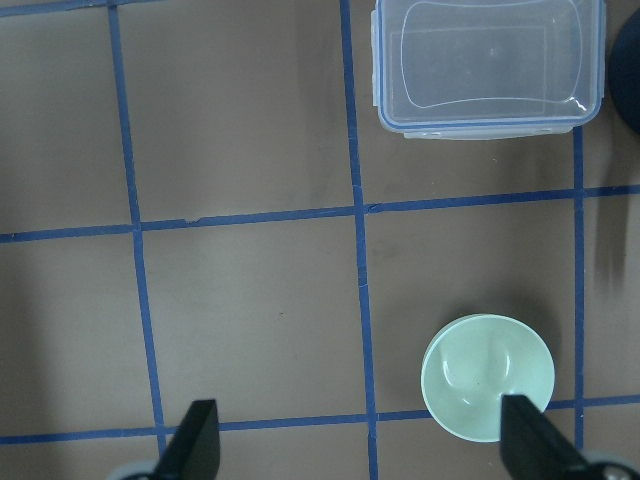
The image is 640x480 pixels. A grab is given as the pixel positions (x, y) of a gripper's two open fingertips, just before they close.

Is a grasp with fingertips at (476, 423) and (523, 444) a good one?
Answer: No

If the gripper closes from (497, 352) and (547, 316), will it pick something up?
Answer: Yes

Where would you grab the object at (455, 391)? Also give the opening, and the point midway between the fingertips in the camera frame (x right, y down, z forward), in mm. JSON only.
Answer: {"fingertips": [[411, 403], [455, 378]], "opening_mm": 55, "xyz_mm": [120, 163, 502]}

